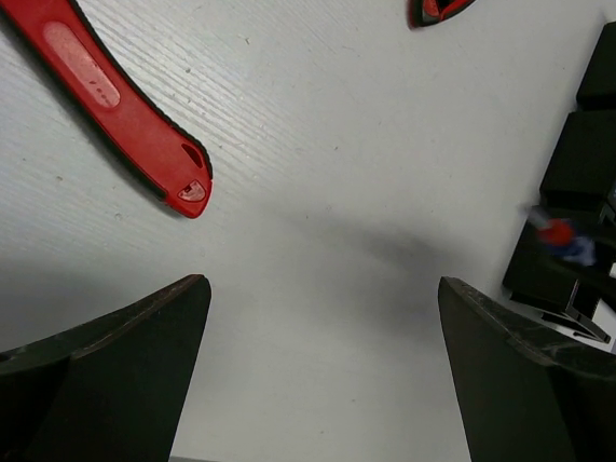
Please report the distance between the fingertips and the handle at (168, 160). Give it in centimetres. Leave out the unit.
13.3
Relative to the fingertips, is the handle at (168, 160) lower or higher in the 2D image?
higher
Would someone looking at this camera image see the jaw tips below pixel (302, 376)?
no
